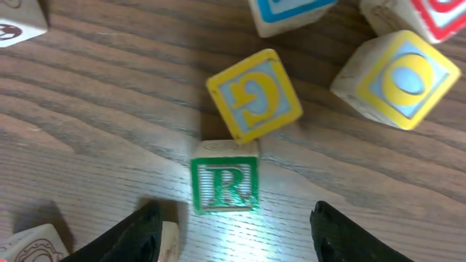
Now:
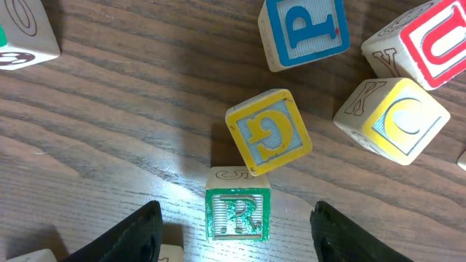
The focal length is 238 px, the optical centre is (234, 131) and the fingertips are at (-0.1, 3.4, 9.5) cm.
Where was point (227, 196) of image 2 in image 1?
[212, 165]
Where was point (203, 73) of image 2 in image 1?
[190, 43]
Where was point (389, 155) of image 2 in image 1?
[389, 119]
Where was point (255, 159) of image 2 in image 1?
[240, 125]
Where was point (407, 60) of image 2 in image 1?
[407, 10]
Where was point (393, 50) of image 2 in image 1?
[392, 1]
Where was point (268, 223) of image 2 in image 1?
[257, 194]
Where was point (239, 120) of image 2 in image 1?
[222, 84]
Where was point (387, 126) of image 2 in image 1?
[385, 87]
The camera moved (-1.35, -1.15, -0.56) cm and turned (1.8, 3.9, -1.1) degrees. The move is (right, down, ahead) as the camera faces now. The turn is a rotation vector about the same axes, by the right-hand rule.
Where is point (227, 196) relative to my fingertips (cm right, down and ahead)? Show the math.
Same point in image 1: (212, 165)
Lens distortion: small
With the camera's turn undone = (212, 165) rotated by (-1.8, -3.9, 1.1) degrees = (195, 172)
Shift in x = 195 - 227 = -32 px
Pixels from centre = 195 - 234 = -39 px
Depth = (focal length * move right - pixels from centre * move ahead) / shift = (238 * (-1.35) - (-39) * (-0.56)) / (-32) = (-321.3 - 21.84) / (-32) = -343.14 / (-32) = 10.7 cm
Right of the camera = (x - centre x) * depth / focal length = (227 - 234) * 10.7 / 238 = -0.3 cm
Down from the camera = (y - centre y) * depth / focal length = (196 - 131) * 10.7 / 238 = 2.9 cm
From the fingertips = (right, down, depth) - fingertips = (-0.3, 2.9, 10.7) - (-0.1, 3.4, 9.5) = (-0.2, -0.5, 1.2) cm
Would the fingertips close on that exact spot? maybe
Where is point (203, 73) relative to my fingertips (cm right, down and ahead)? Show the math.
Same point in image 1: (190, 43)
Lens distortion: small
With the camera's turn undone = (190, 43) rotated by (-1.8, -3.9, 1.1) degrees = (175, 49)
Shift in x = 175 - 203 = -28 px
Pixels from centre = 175 - 234 = -59 px
Depth = (focal length * move right - pixels from centre * move ahead) / shift = (238 * (-1.35) - (-59) * (-0.56)) / (-28) = (-321.3 - 33.04) / (-28) = -354.34 / (-28) = 12.7 cm
Right of the camera = (x - centre x) * depth / focal length = (203 - 234) * 12.7 / 238 = -1.7 cm
Down from the camera = (y - centre y) * depth / focal length = (73 - 131) * 12.7 / 238 = -3.1 cm
From the fingertips = (right, down, depth) - fingertips = (-1.7, -3.1, 12.7) - (-0.1, 3.4, 9.5) = (-1.6, -6.5, 3.2) cm
Would the fingertips close on that exact spot? no
